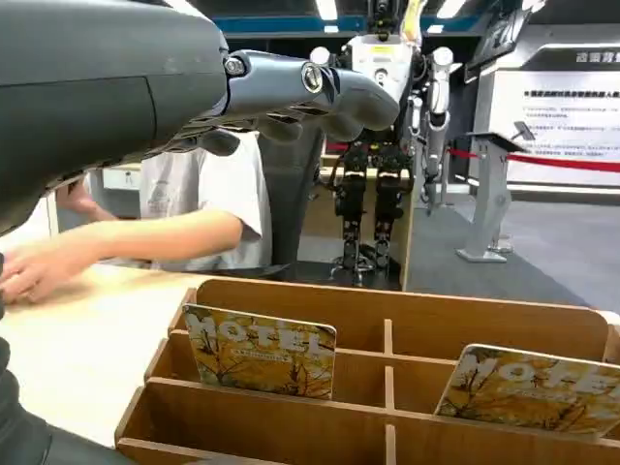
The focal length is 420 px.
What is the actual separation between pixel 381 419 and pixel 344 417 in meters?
0.013

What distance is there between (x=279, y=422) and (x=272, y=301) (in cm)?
5.7

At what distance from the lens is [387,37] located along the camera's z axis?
7.072 feet

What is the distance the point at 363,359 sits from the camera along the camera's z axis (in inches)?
6.58

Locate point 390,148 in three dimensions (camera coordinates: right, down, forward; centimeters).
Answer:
(44.1, -46.2, 236.0)

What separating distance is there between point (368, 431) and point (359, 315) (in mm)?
54

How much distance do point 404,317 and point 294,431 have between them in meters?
0.069

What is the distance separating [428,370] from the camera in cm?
16.5

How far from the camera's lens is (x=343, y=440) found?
0.495ft

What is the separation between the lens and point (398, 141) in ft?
7.832

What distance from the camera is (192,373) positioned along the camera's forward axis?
0.178 metres

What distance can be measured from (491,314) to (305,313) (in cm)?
8.0

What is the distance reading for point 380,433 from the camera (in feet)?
0.486

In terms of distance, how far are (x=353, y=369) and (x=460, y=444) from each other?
0.045 metres

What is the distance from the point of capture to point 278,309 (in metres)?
0.196

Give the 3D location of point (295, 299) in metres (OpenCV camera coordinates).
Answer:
(-0.007, 0.031, 0.194)

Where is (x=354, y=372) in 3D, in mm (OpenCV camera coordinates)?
(17, 56, 169)

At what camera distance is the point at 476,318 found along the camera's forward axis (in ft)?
0.612
